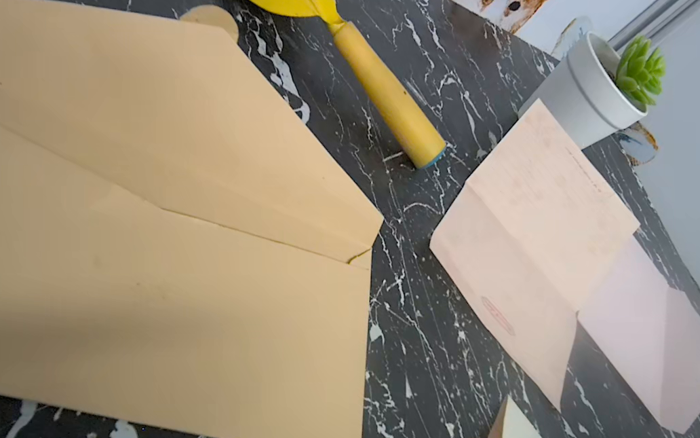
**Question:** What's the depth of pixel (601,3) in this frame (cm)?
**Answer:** 65.0 centimetres.

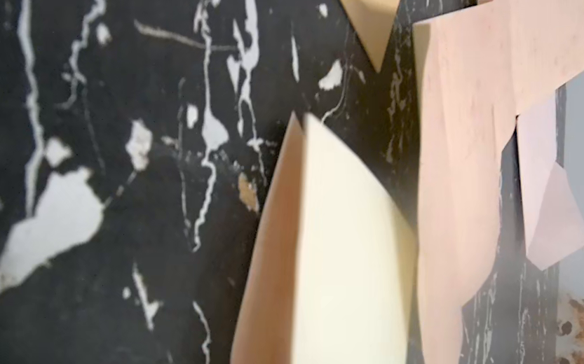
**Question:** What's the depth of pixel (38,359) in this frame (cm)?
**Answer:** 6.7 centimetres.

